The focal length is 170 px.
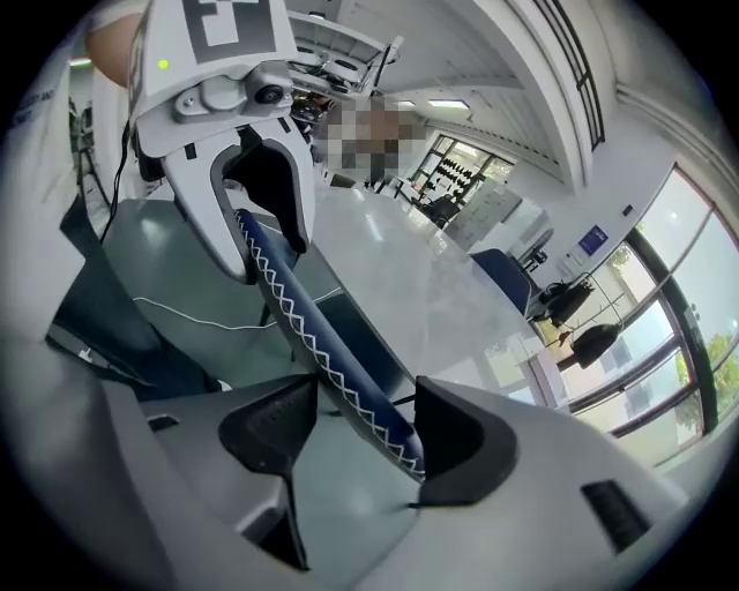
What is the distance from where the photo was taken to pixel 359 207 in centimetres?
48.0

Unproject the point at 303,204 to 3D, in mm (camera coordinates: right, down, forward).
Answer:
(-54, -72, 128)

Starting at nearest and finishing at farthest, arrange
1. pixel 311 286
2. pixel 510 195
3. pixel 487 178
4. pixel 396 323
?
pixel 396 323 → pixel 311 286 → pixel 510 195 → pixel 487 178

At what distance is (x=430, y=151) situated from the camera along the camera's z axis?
4.619 meters

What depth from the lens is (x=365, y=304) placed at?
0.817ft

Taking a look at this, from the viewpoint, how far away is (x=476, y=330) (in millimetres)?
350

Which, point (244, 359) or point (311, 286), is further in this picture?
point (311, 286)

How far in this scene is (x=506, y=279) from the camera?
72.9cm

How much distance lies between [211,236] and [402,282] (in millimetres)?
292

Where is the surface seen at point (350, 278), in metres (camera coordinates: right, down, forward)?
(-0.029, -0.022, 0.267)

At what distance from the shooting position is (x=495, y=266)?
0.757 meters

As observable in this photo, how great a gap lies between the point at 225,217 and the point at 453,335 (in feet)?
1.167

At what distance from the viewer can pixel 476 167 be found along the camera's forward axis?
355.8cm

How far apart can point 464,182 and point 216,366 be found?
567.6 cm

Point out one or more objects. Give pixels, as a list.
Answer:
- backrest (312, 336)

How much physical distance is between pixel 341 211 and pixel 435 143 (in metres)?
6.433

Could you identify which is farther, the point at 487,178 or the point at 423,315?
the point at 487,178

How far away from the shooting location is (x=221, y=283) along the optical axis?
90.5 centimetres
